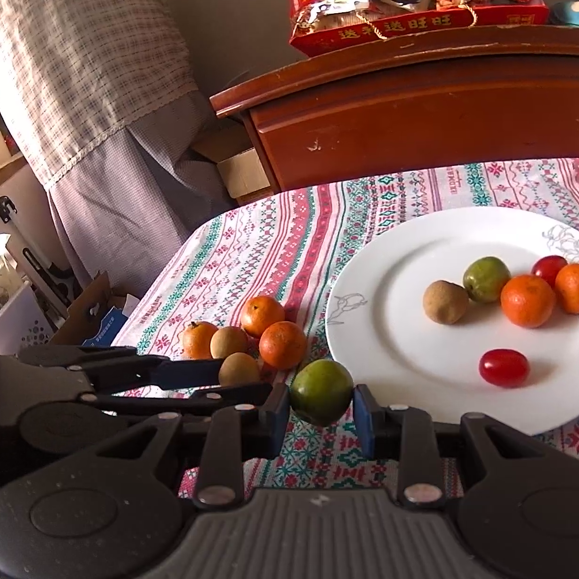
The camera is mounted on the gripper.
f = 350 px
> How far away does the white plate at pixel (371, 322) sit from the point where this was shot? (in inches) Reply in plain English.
The white plate at pixel (371, 322) has a depth from the camera of 8.8 in.
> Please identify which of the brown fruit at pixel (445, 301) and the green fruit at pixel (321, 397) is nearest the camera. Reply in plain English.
Of the two, the brown fruit at pixel (445, 301) and the green fruit at pixel (321, 397), the one nearest the camera is the green fruit.
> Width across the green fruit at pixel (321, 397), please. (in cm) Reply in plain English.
The estimated width of the green fruit at pixel (321, 397) is 2.5 cm.
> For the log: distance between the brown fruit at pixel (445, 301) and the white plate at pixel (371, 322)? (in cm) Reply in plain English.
A string stretched from the brown fruit at pixel (445, 301) to the white plate at pixel (371, 322) would measure 5.1 cm.
